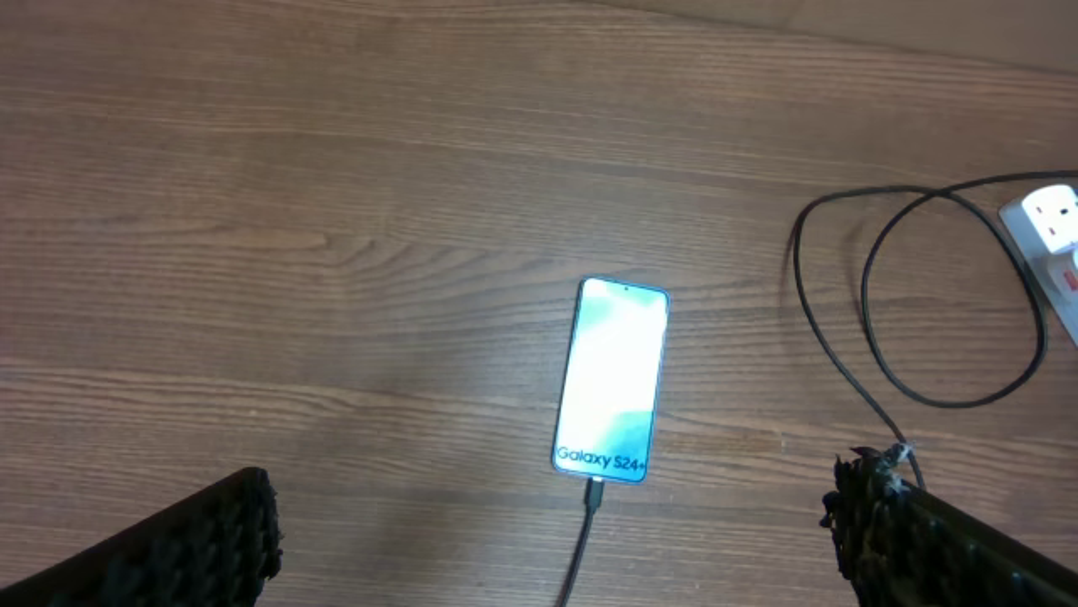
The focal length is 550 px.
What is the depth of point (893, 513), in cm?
8.3
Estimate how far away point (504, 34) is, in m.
0.50
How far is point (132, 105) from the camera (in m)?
0.45
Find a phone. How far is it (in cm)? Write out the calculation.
Location: (603, 430)
Edge pixels: (597, 476), (627, 284)
Span in the image = √((627 − 597)² + (476 − 284)²) = 194 px
Physical span ≈ 15.6 cm
Distance from the camera = focal length × physical span / span in the image = 550 × 15.6 / 194 = 44.2 cm
